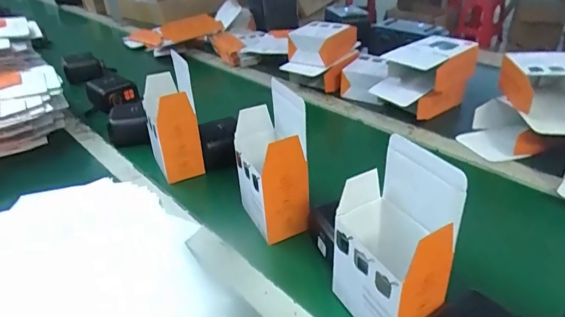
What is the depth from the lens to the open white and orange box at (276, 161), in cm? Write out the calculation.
Edges: (272, 77), (278, 242)
Real span across the line of sight ≈ 21.4 cm
Span in the image = sqrt((278 - 272)^2 + (242 - 77)^2) = 165 px
Focal length ≈ 420 px
Depth = focal length * real span / span in the image = 420 * 21.4 / 165 = 54.5 cm
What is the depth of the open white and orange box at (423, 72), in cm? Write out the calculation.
Edges: (368, 90), (465, 90)
Real span across the line of sight ≈ 18.7 cm
Span in the image = 465 - 368 = 97 px
Depth = focal length * real span / span in the image = 420 * 18.7 / 97 = 81.0 cm
